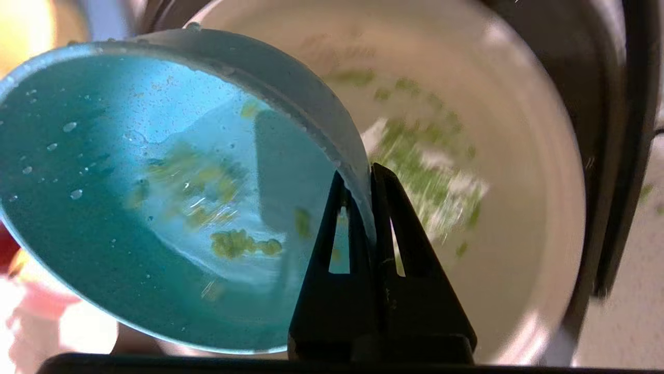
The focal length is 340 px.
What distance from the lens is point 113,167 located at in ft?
0.49

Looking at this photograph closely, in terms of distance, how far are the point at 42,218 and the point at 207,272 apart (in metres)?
0.07

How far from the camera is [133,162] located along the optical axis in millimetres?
153

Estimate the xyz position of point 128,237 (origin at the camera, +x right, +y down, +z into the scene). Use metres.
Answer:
(-0.099, 0.025, 0.162)

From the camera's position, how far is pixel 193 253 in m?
0.18

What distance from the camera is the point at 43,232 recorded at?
13.3cm

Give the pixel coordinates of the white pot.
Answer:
[524,171]

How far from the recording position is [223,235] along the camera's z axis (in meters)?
0.17

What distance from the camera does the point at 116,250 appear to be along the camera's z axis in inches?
6.20

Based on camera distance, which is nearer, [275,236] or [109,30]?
[275,236]

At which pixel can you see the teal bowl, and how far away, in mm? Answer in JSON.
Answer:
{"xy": [129, 197], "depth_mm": 159}

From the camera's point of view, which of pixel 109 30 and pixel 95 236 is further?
pixel 109 30

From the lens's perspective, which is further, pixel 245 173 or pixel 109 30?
pixel 109 30

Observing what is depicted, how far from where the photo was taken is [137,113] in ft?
0.46

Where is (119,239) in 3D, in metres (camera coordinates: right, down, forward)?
(-0.102, 0.025, 0.159)

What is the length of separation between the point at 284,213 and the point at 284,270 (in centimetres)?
3.0

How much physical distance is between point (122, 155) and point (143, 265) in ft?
0.18

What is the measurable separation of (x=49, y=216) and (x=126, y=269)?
40mm

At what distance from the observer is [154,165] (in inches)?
6.23
